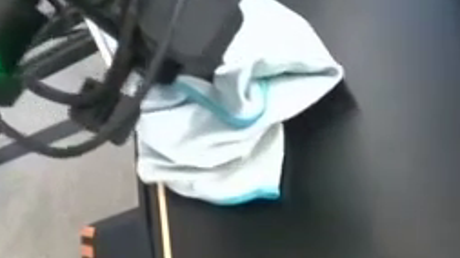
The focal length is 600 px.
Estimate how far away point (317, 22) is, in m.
0.515
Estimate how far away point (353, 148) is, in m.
0.452
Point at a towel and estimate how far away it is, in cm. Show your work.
Position in the image: (211, 120)
Edges: (186, 195), (286, 8)
Size in pixels = √((286 - 186)² + (195 - 8)²) = 212 px
Real size ≈ 17.9 cm
Distance from the camera = focal length × real size / size in pixels = 600 × 17.9 / 212 = 50.7 cm
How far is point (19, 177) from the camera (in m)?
1.926
